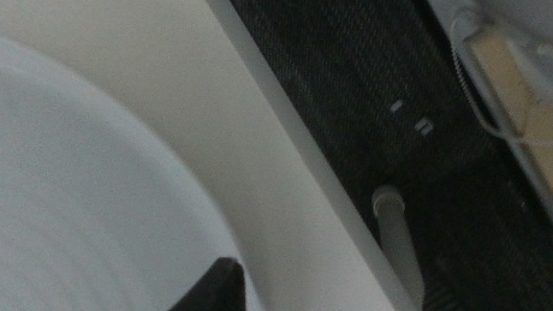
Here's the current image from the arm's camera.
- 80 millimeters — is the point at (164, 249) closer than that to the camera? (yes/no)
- No
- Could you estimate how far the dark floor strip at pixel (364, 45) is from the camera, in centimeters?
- 80.6 centimeters
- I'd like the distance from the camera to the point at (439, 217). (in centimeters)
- 84.2 centimeters
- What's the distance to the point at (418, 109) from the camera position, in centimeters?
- 81.5 centimeters
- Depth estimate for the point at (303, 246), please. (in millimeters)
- 150 millimeters
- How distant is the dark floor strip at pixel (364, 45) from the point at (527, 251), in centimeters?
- 40.8 centimeters
